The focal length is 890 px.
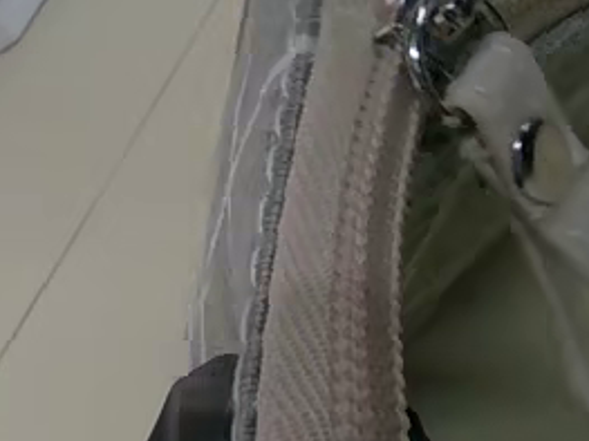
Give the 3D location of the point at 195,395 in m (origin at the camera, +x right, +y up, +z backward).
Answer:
(-0.009, -0.015, -0.075)

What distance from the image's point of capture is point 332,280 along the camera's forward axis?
66 mm

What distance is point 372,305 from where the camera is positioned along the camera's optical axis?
6.6 cm

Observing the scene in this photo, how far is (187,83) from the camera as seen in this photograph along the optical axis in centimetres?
31.8

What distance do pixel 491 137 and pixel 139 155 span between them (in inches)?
9.35

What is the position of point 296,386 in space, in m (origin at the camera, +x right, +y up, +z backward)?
(0.000, -0.012, -0.063)

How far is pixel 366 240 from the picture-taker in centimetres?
6.7

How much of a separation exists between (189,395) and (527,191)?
0.034m

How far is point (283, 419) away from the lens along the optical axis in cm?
6.2

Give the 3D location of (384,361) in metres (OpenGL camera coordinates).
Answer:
(0.006, -0.010, -0.064)

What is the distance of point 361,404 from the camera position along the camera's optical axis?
0.062 metres

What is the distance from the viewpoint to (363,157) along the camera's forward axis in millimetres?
71

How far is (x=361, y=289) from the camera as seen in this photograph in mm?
66

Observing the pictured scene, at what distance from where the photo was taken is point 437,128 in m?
0.082
